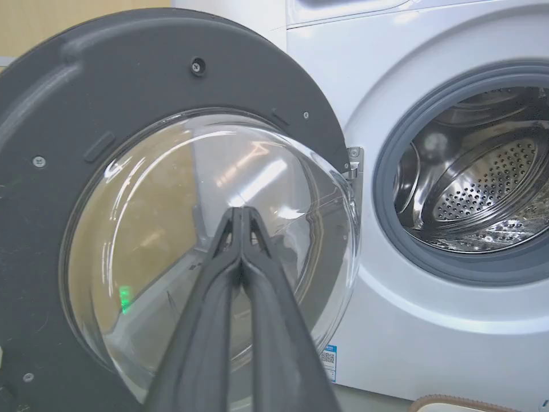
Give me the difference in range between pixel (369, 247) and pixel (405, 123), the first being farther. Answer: 8.4 cm
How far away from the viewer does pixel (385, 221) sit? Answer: 49.2 cm
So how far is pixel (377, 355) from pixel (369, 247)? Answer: 23.4 cm
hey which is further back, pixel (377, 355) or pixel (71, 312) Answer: Pixel (377, 355)
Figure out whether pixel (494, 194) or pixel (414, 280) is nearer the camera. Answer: Pixel (414, 280)
